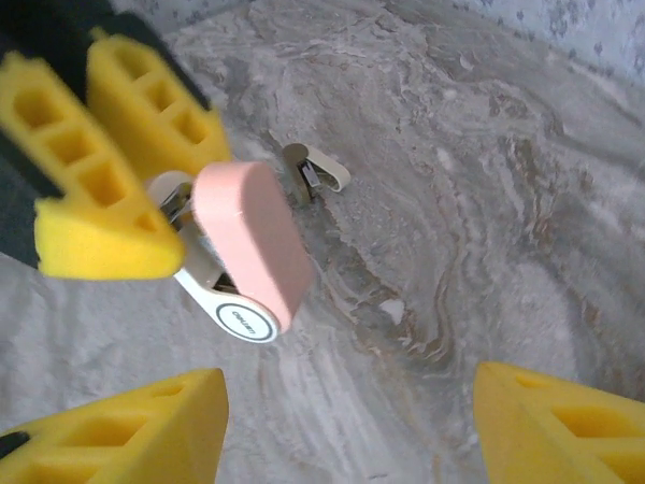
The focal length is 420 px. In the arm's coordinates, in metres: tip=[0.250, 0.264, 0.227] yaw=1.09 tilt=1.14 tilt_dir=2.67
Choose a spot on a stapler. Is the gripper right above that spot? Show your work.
Stapler: pixel (253, 245)
Going straight down, the gripper lands: below the image
Error right in the image ≈ -0.027 m
Error up in the image ≈ 0.040 m
Image right, in the arm's axes = (cos(yaw), sin(yaw)) = (cos(1.09), sin(1.09)) = (0.462, 0.887)
Image up, in the arm's axes = (-sin(yaw), cos(yaw)) = (-0.887, 0.462)
Move = error right · image right + error up · image up = -0.027 · (0.462, 0.887) + 0.040 · (-0.887, 0.462) = (-0.048, -0.005) m
New position = tip + move = (0.250, 0.264) + (-0.048, -0.005) = (0.202, 0.259) m
Length of the move = √((-0.048)² + (-0.005)²) = 0.048 m
Lined up (within 0.02 m)? 0.048 ≥ 0.02, so no
